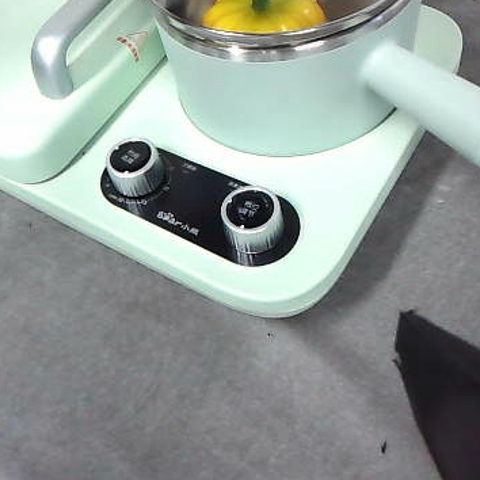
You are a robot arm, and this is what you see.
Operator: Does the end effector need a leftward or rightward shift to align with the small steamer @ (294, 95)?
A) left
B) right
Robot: B
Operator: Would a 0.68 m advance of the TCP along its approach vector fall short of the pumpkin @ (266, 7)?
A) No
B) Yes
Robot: A
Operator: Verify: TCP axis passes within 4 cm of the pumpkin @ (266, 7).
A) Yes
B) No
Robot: B
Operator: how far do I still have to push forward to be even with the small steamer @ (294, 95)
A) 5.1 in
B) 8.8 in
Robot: B
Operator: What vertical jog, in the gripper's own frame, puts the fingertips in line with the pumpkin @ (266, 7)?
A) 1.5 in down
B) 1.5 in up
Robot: B
